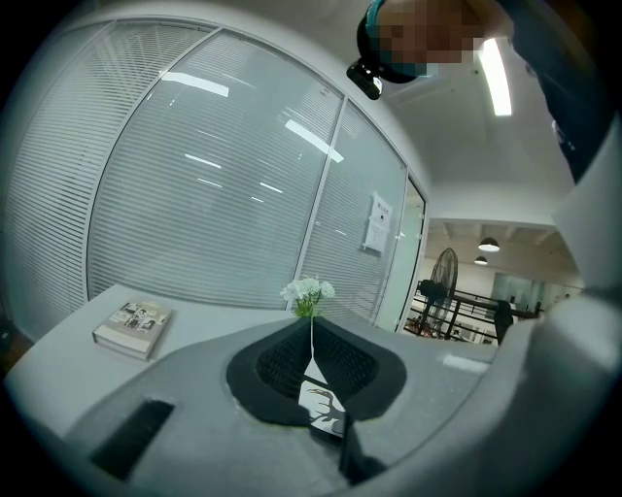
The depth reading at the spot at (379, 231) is 48 in.
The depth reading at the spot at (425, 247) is 79 in.
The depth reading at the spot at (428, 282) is 45 in.
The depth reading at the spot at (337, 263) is 39 in.
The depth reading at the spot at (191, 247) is 21 in.
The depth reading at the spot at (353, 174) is 38 in.
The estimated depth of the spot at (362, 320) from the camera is 50 in.
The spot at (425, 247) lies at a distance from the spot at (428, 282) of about 46 in.
